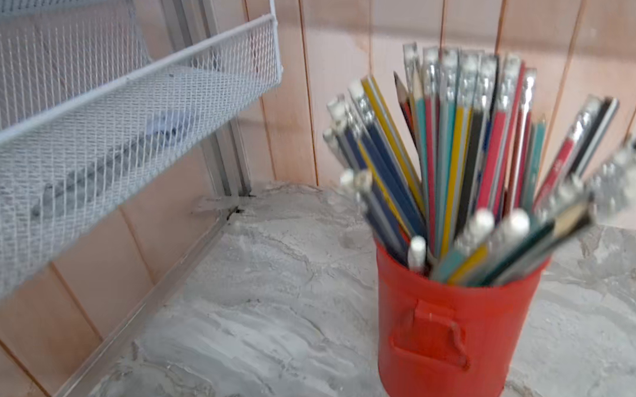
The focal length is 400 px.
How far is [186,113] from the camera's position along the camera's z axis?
0.866 feet

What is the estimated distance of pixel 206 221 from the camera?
0.489 meters

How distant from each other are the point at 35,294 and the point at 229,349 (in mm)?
146

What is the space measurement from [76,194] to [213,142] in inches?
10.92

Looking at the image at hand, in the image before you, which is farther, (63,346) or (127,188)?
(63,346)

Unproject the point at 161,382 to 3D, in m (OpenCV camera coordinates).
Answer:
(-0.105, 0.120, 0.284)

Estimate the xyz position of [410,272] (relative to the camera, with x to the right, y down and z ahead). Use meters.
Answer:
(0.043, 0.032, 0.176)

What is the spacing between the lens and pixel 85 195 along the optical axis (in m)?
0.220

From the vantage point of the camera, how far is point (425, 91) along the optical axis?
0.190 metres

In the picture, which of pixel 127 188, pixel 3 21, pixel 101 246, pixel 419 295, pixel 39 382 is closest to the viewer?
pixel 419 295

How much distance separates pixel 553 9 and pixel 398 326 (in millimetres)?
308

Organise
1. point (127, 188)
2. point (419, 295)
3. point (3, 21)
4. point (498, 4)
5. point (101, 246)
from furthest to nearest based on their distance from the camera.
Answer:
point (101, 246)
point (498, 4)
point (3, 21)
point (127, 188)
point (419, 295)

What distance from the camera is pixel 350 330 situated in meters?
0.297

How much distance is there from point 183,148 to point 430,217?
145 mm

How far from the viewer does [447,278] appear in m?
0.166

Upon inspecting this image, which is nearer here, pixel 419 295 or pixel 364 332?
pixel 419 295

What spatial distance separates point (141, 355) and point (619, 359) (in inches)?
13.82

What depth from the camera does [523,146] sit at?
0.630 feet

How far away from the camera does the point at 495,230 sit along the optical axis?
129mm

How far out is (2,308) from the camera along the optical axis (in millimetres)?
310

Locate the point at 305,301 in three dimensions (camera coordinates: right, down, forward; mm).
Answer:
(-9, 81, 330)

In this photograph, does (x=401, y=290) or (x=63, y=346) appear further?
(x=63, y=346)

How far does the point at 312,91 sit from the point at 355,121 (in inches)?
10.30
